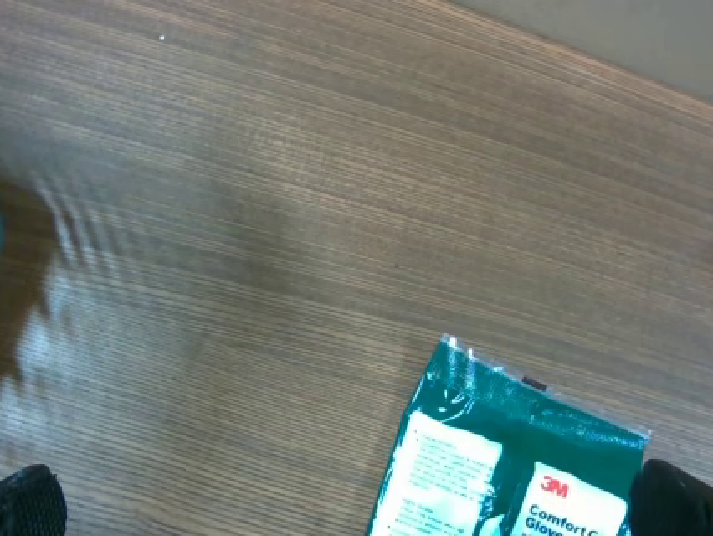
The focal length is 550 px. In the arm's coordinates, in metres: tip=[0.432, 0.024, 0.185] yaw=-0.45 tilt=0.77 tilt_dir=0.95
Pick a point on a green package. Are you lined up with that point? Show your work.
Green package: at (497, 521)
Spot straight below the gripper: (282, 479)
Offset right in the image: about 0.112 m
Offset up in the image: about -0.020 m
Image right, in the arm's axes = (cos(yaw), sin(yaw)) = (cos(-0.45), sin(-0.45)) = (0.900, -0.435)
Image up, in the arm's axes = (-sin(yaw), cos(yaw)) = (0.435, 0.900)
Move = offset right * image right + offset up * image up = 0.112 * (0.900, -0.435) + (-0.020) * (0.435, 0.900) = (0.092, -0.067) m
Goal = tip + move = (0.432, 0.024) + (0.092, -0.067) = (0.524, -0.043) m
Length of the move = sqrt(0.092^2 + (-0.067)^2) = 0.114 m
Lined up (within 0.02 m)? 0.114 >= 0.02, so no
